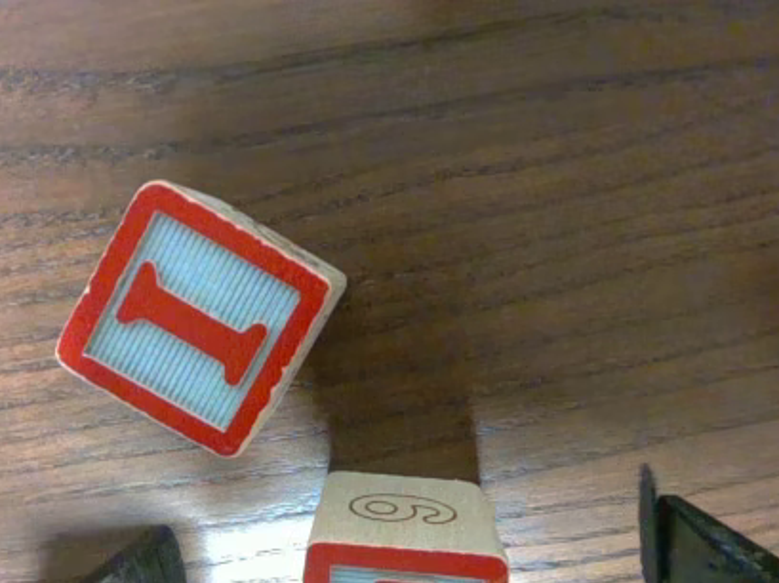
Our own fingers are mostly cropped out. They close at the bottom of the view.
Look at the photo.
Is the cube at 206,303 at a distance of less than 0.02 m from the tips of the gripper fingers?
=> nope
